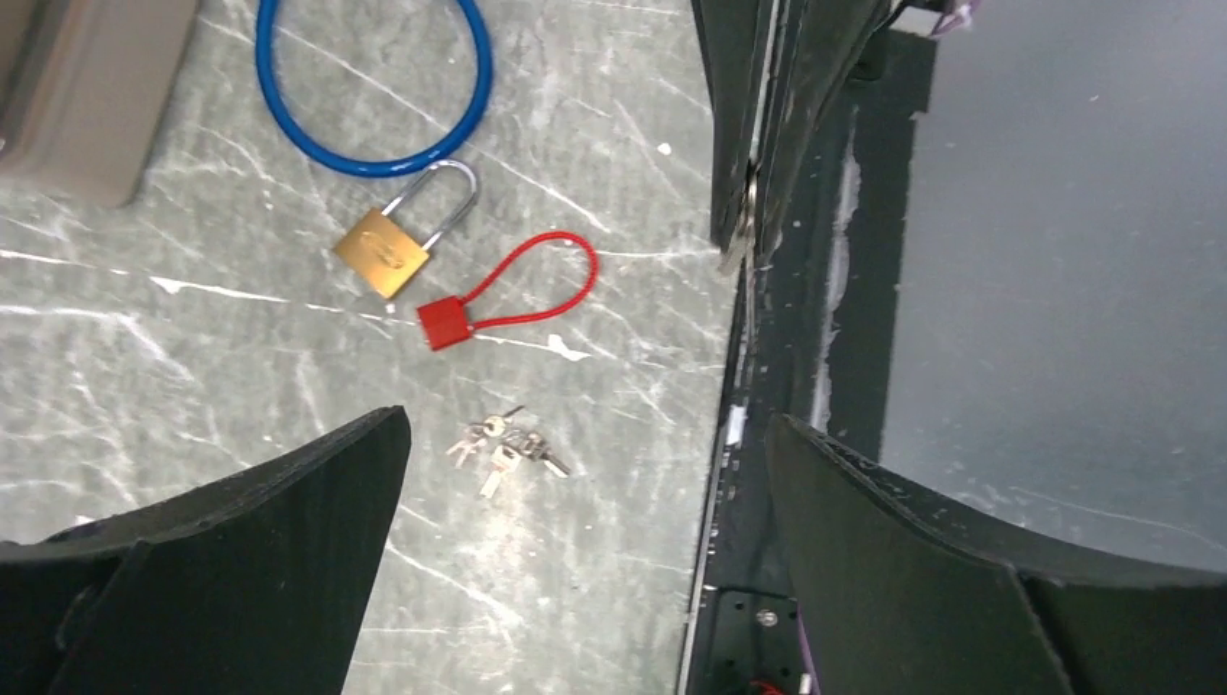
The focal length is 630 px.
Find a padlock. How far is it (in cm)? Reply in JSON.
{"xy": [376, 249], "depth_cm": 45.7}
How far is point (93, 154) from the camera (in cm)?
41.2
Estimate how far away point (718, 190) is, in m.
0.140
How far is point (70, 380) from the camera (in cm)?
44.7
